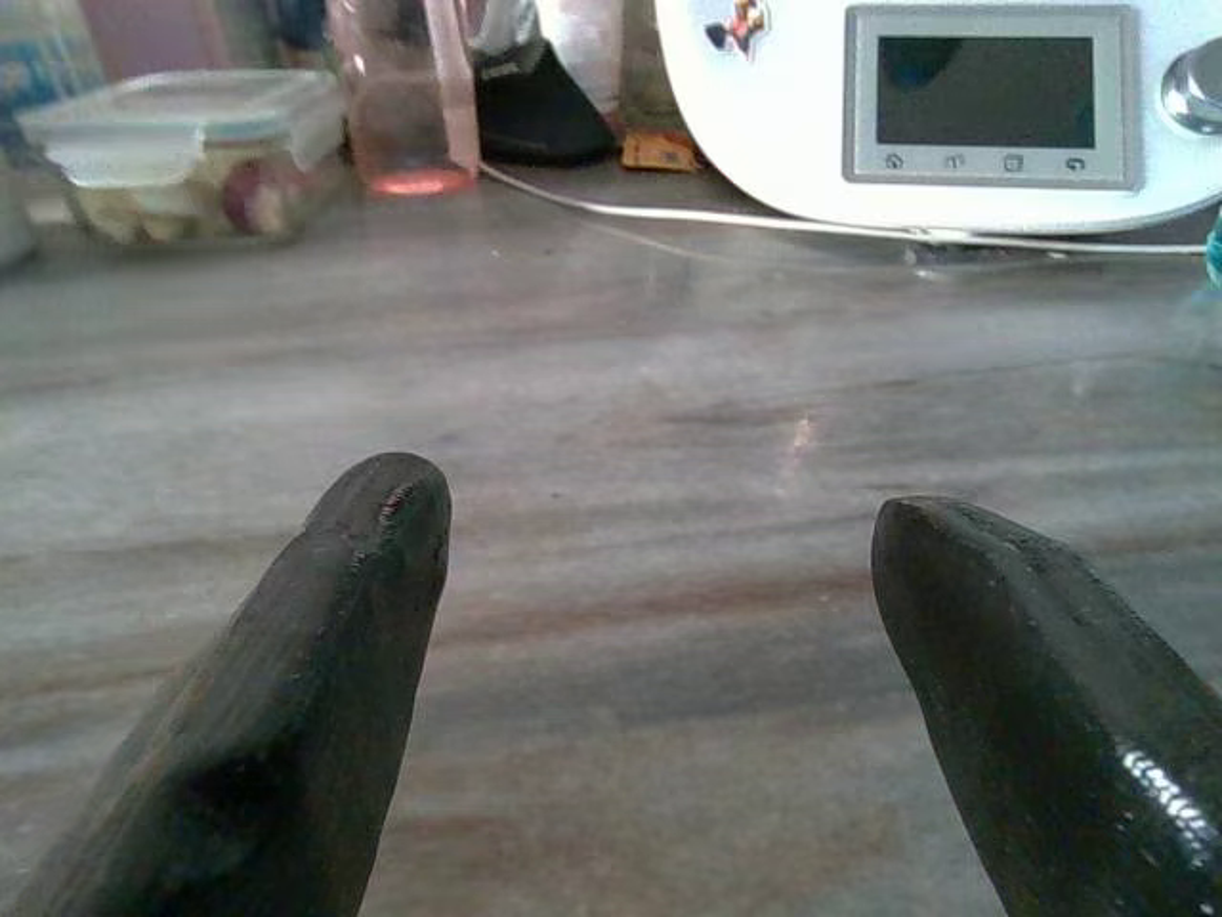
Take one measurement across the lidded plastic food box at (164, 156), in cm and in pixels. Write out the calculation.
Real size ≈ 13.1 cm
Opposite edges: (42, 156), (338, 156)
Apparent size = 338 - 42 = 296 px
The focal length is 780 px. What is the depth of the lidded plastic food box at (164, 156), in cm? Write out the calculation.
Depth = focal length * real size / apparent size = 780 * 13.1 / 296 = 34.5 cm
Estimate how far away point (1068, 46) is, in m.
0.336
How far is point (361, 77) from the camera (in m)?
0.431
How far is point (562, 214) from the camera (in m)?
0.384
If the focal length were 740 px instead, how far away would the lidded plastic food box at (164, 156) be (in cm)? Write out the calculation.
Depth = focal length * real size / apparent size = 740 * 13.1 / 296 = 32.8 cm
